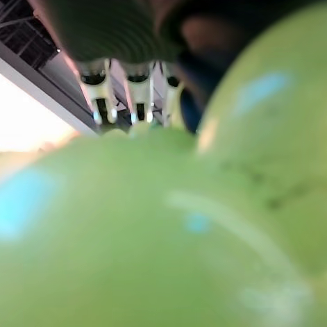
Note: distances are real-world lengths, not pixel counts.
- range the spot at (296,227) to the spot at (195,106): 3 centimeters
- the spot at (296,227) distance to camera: 4 centimeters
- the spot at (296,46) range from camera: 4 centimeters
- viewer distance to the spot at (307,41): 4 centimeters
